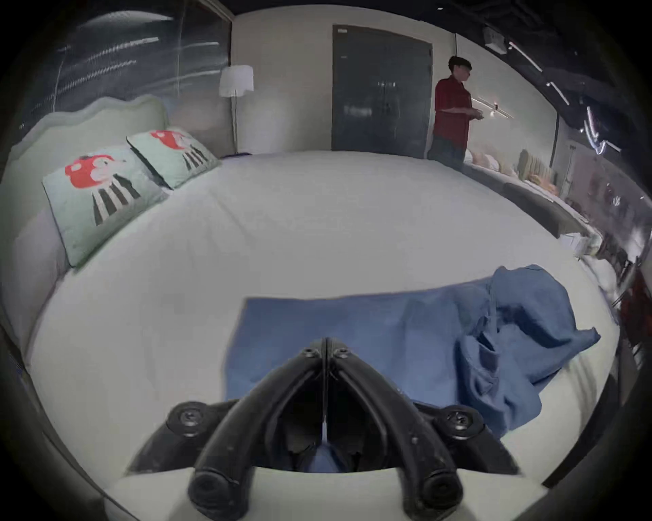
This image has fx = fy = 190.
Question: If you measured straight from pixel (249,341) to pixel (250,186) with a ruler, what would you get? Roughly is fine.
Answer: Approximately 45 centimetres.

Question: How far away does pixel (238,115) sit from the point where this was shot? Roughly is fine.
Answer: Approximately 197 centimetres.

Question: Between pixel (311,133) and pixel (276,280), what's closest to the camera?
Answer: Pixel (276,280).

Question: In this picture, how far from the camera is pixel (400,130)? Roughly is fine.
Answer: Approximately 225 centimetres.

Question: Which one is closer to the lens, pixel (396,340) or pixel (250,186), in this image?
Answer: Pixel (396,340).

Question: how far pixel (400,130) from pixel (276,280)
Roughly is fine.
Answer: Approximately 301 centimetres.

